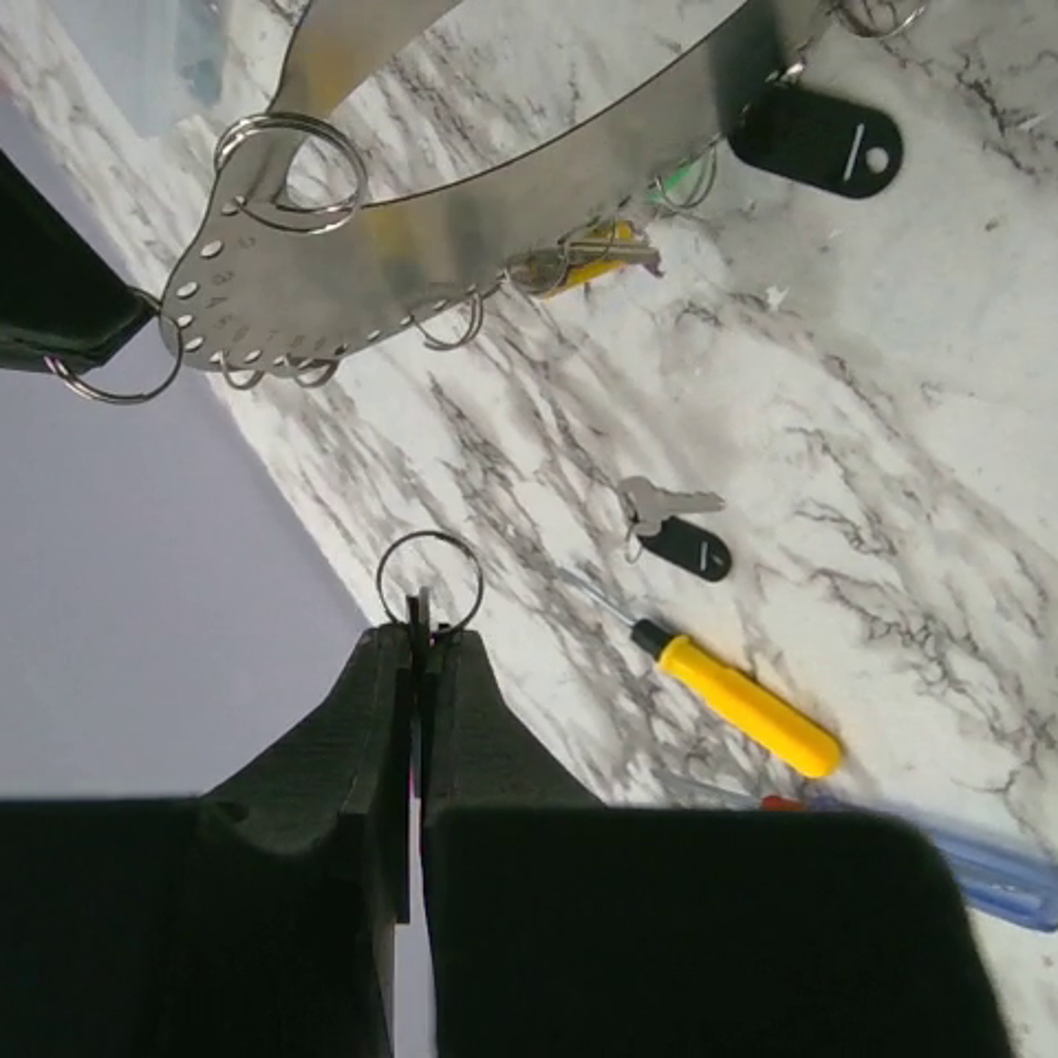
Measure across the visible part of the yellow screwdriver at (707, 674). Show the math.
Real size ≈ 15.3 cm
Opposite edges: (566, 569), (833, 767)
Size in the image = √((833 - 566)² + (767 - 569)²) = 332 px
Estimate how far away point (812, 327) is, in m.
0.253
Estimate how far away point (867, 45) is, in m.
0.201
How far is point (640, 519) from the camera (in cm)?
36.2
